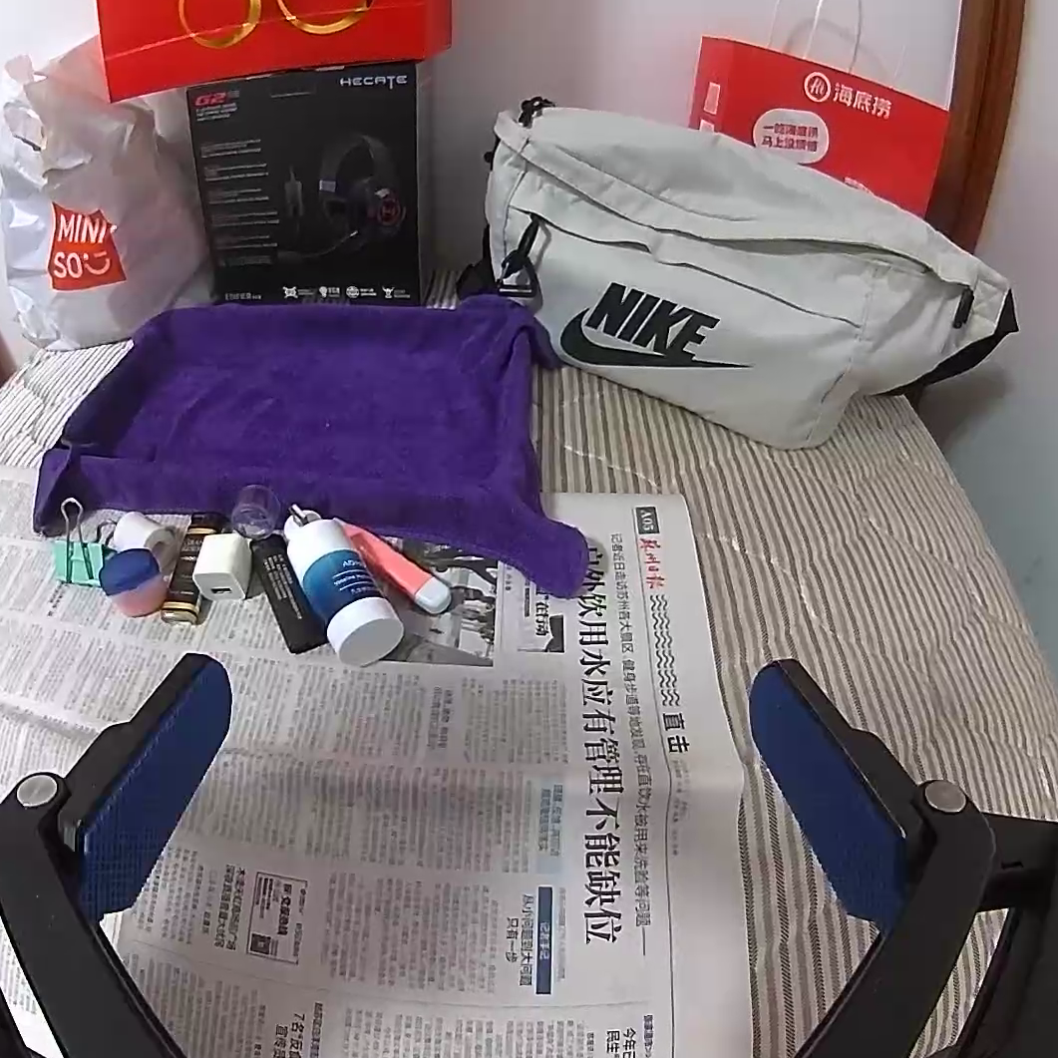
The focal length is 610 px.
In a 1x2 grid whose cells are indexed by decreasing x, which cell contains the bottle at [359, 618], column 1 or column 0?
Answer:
column 1
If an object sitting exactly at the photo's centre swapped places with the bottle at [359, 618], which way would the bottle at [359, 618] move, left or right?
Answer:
right
